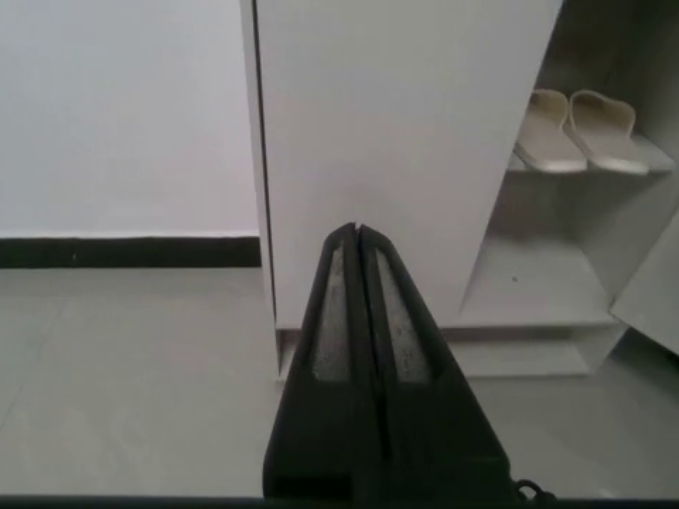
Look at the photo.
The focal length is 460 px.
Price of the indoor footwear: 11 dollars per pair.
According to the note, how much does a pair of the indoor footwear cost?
11 dollars
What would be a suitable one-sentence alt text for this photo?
A black robot gripper points toward a white cabinet holding a pair of pale slippers.
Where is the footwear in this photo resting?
On a shelf inside the cabinet
Find the depth of the closed door at pixel (392, 127).
41.0 centimeters
Less than 100 centimeters between the lens and the slipper at pixel (583, 130)? Answer yes or no.
yes
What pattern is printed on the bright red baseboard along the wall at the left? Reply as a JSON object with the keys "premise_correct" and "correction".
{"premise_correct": false, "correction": "The baseboard is plain black, not bright red, and has no printed pattern."}
How much distance separates the camera from the spot at (102, 416)?
63.0 centimeters
